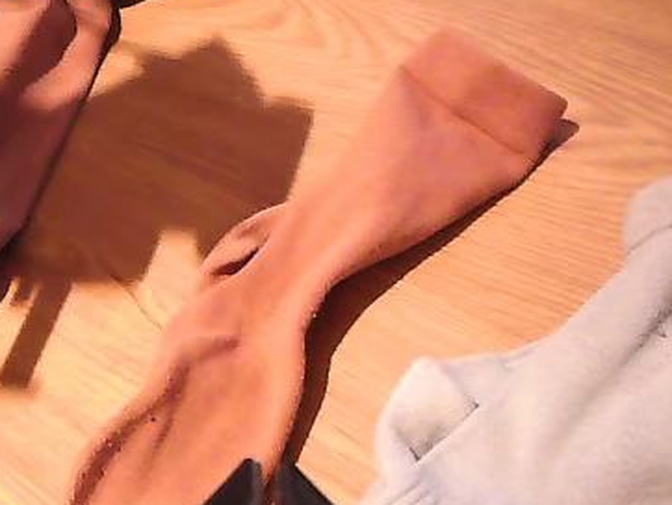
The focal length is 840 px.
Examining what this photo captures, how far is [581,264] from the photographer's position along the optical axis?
12.80 inches

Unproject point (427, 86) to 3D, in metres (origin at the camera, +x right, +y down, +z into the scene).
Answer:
(0.038, -0.069, 0.360)

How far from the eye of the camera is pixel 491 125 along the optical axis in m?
0.341

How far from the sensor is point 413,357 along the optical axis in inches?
12.21

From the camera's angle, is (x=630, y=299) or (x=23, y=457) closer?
(x=630, y=299)

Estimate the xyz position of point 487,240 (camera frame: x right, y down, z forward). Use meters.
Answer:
(0.059, -0.004, 0.337)

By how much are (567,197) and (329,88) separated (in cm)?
12.2

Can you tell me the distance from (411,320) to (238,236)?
0.253 feet

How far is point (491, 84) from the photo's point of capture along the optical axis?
34.4 centimetres

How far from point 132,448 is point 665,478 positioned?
0.552ft

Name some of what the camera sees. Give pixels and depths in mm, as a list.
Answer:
- ribbed light sock (576, 453): 263 mm

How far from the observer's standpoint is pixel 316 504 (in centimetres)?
11.0

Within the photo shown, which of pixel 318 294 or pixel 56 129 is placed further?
pixel 56 129

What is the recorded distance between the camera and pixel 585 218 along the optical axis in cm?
33.7

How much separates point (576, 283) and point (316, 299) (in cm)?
9.6

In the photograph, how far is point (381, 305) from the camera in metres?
0.325

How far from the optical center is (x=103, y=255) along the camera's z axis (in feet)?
1.173

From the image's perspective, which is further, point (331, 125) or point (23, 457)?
point (331, 125)
